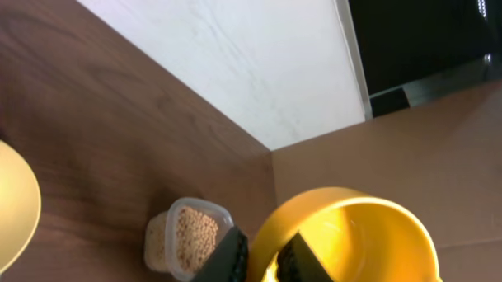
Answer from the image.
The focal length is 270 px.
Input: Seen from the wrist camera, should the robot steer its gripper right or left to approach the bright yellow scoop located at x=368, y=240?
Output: Right
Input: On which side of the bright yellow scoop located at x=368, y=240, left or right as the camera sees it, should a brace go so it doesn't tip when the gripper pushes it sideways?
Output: Right
